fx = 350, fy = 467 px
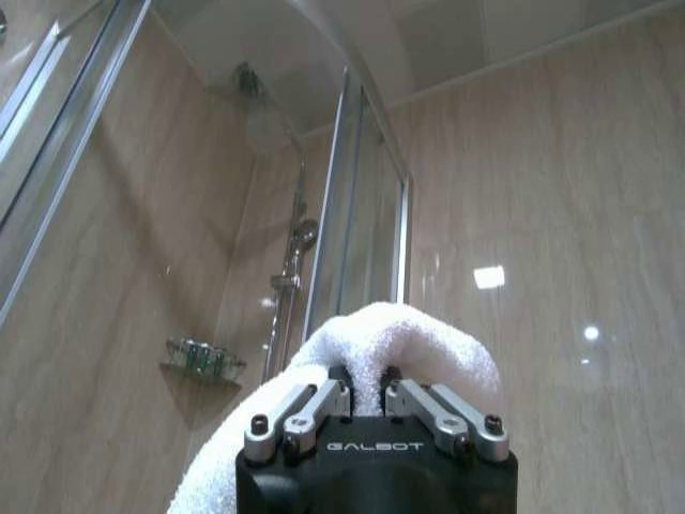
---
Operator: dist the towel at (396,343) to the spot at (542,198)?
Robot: 40.3 inches
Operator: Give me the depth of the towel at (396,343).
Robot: 8.1 inches
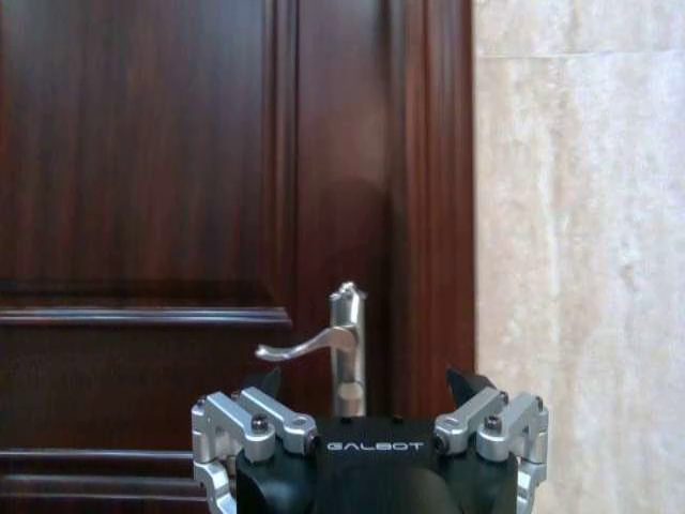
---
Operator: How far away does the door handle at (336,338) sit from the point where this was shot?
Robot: 15.7 inches
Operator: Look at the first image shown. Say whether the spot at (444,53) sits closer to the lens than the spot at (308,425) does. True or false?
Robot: false
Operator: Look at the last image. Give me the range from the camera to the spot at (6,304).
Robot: 18.6 inches
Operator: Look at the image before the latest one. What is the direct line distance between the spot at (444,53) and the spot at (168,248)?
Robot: 46.3 inches
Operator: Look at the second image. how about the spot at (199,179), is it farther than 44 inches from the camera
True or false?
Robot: false
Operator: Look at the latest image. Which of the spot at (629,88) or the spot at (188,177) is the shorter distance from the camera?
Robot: the spot at (629,88)
